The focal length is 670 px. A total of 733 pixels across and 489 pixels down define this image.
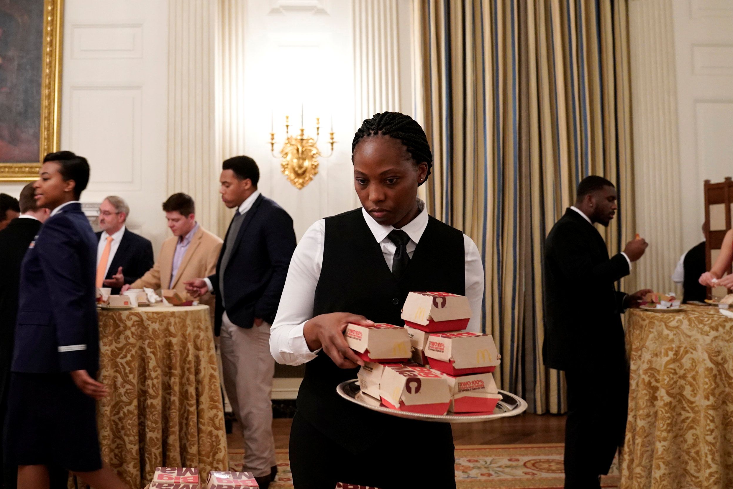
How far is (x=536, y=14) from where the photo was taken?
5.98 metres

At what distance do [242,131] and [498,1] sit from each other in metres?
2.51

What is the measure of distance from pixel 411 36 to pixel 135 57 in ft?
7.89

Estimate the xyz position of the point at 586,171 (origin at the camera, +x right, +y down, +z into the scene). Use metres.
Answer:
(1.90, -0.64, 5.96)

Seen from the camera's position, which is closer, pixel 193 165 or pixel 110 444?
pixel 110 444

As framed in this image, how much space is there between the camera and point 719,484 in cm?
288

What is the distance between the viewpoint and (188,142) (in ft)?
17.8

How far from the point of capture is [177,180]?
5.39 meters

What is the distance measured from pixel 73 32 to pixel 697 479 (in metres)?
5.36

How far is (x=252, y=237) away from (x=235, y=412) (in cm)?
105

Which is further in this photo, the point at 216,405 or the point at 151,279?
the point at 151,279

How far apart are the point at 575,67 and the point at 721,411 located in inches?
150

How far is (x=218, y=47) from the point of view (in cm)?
577

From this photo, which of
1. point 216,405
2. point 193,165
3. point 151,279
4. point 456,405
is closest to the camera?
point 456,405

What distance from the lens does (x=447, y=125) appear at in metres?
5.84

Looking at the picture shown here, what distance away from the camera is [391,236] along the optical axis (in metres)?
1.41

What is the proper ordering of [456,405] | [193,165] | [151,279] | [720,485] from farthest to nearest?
[193,165], [151,279], [720,485], [456,405]

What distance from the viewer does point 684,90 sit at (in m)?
6.26

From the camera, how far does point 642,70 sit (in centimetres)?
619

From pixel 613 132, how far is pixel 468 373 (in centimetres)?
546

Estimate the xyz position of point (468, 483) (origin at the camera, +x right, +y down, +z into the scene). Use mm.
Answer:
(568, 1344, 3828)

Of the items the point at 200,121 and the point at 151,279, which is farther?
the point at 200,121

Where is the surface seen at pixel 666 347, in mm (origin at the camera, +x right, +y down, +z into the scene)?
(1306, 449, 3034)
